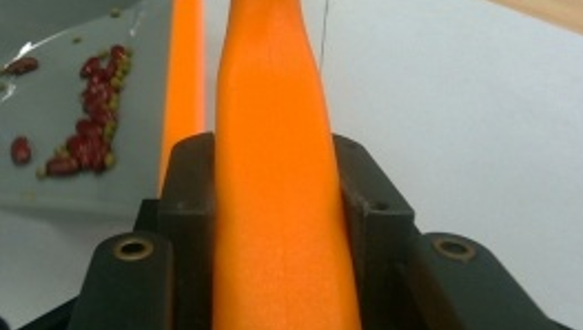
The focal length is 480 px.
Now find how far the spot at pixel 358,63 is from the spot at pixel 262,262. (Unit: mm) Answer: 259 millimetres
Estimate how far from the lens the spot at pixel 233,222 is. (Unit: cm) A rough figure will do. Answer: 8 centimetres
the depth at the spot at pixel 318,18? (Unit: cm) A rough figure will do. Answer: 35 centimetres
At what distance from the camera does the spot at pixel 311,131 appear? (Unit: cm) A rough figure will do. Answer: 9 centimetres
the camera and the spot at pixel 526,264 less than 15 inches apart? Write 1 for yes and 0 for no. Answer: 1
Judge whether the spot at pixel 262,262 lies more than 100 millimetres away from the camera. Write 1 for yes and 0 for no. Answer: 0
